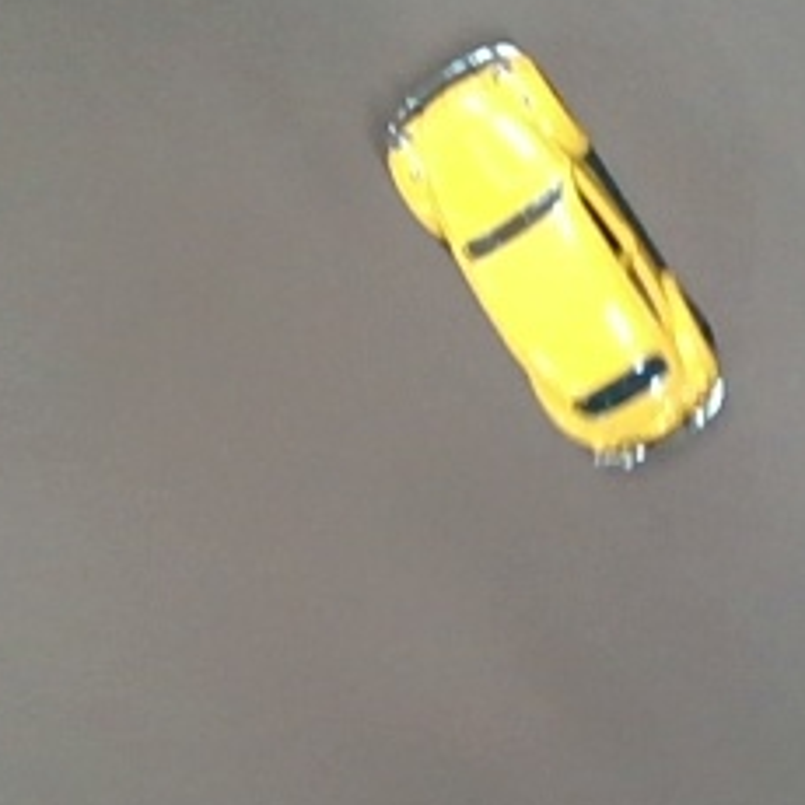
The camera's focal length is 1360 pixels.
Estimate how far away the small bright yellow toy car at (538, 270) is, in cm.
35.2
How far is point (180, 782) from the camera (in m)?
0.432
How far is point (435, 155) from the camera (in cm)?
34.5
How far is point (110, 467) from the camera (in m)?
0.404
